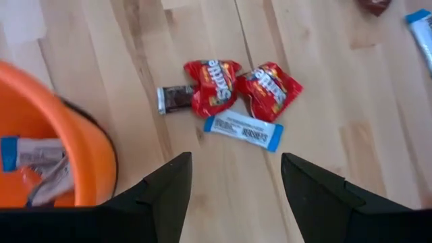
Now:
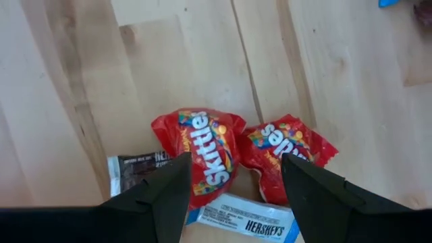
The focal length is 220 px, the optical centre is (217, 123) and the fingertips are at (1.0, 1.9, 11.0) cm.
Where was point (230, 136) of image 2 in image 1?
[231, 69]
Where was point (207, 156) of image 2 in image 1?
[217, 80]
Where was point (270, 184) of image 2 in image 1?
[257, 105]
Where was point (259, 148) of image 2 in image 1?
[250, 80]
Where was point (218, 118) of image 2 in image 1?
[224, 60]
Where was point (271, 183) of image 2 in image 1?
[258, 104]
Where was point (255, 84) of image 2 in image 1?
[248, 43]
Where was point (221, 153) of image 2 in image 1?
[225, 79]
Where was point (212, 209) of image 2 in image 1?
[221, 121]
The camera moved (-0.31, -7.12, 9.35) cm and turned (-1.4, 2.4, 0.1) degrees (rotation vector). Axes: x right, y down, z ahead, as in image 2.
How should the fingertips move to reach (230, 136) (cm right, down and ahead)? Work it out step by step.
Same point in image 1: (231, 69)
Lens distortion: small
With the camera's turn undone = (231, 69) rotated by (1.4, -2.4, -0.1) degrees = (222, 63)
Parallax in y = 63 − 136 = -73 px
Pixels from centre = 63 − 123 = -60 px
Depth = (focal length × move down − pixels from centre × move ahead) ÷ parallax = (220 × (-7.12) − (-60) × 9.35) ÷ (-73) = (-1566.4 − (-561)) ÷ (-73) = -1005.4 ÷ (-73) = 13.8 cm
Right of the camera = (x − centre x) × depth ÷ focal length = (230 − 217) × 13.8 ÷ 220 = 0.8 cm
Down from the camera = (y − centre y) × depth ÷ focal length = (136 − 123) × 13.8 ÷ 220 = 0.8 cm
From the fingertips = (right, down, depth) − fingertips = (0.8, 0.8, 13.8) − (1.0, 1.9, 11.0) = (-0.2, -1.1, 2.8) cm
Between the fingers? no
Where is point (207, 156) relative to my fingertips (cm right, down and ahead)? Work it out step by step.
Same point in image 1: (217, 80)
Lens distortion: small
With the camera's turn undone = (217, 80) rotated by (1.4, -2.4, -0.1) degrees = (208, 74)
Parallax in y = 74 − 156 = -82 px
Pixels from centre = 74 − 123 = -49 px
Depth = (focal length × move down − pixels from centre × move ahead) ÷ parallax = (220 × (-7.12) − (-49) × 9.35) ÷ (-82) = (-1566.4 − (-458.15)) ÷ (-82) = -1108.25 ÷ (-82) = 13.5 cm
Right of the camera = (x − centre x) × depth ÷ focal length = (207 − 217) × 13.5 ÷ 220 = -0.6 cm
Down from the camera = (y − centre y) × depth ÷ focal length = (156 − 123) × 13.5 ÷ 220 = 2.0 cm
From the fingertips = (right, down, depth) − fingertips = (-0.6, 2.0, 13.5) − (1.0, 1.9, 11.0) = (-1.6, 0.1, 2.5) cm
Between the fingers? no
